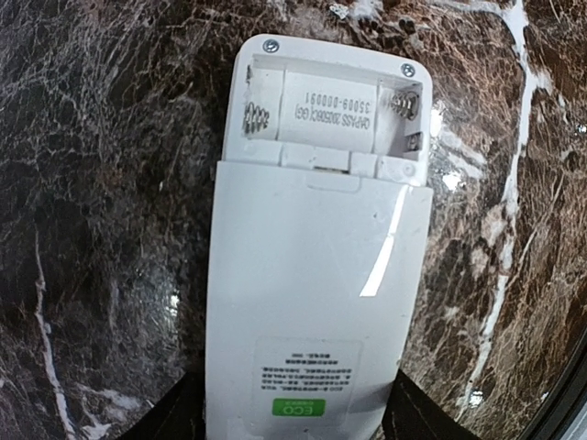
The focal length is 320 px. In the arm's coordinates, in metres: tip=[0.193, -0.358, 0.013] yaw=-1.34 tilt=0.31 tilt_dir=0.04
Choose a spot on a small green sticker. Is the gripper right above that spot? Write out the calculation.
Small green sticker: pixel (284, 407)
Where the gripper would land: (293, 387)
Error right in the picture ≈ -0.003 m
Error up in the picture ≈ 0.005 m (measured in the arm's xy plane; from this camera angle, the point appears below the landing spot)
Picture right, in the arm's axes = (cos(yaw), sin(yaw)) = (cos(-1.34), sin(-1.34)) = (0.229, -0.973)
Picture up, in the arm's axes = (-sin(yaw), cos(yaw)) = (0.973, 0.229)
Move = error right · picture right + error up · picture up = -0.003 · (0.229, -0.973) + 0.005 · (0.973, 0.229) = (0.004, 0.004) m
Goal = tip + move = (0.193, -0.358) + (0.004, 0.004) = (0.197, -0.354) m
Length of the move = √(0.004² + 0.004²) = 0.006 m
Lined up (within 0.02 m)? 0.006 < 0.02, so yes
